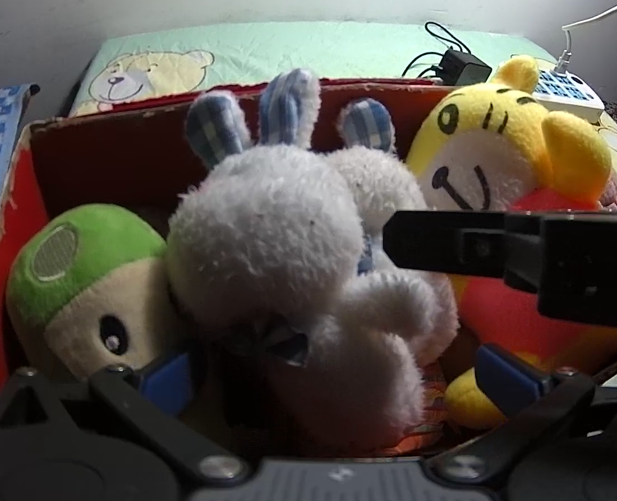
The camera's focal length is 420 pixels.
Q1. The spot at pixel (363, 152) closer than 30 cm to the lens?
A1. Yes.

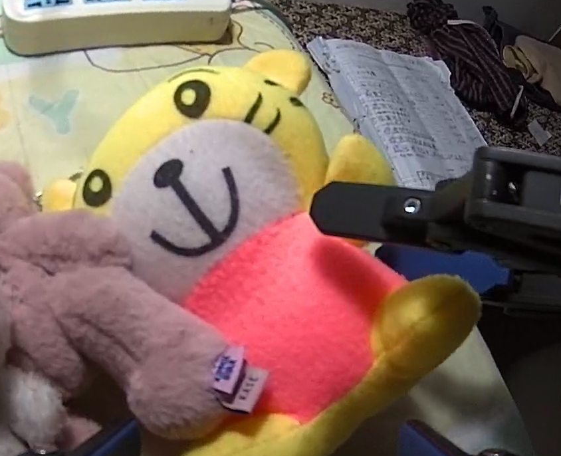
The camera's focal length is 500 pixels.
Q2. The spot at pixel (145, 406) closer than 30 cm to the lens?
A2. Yes.

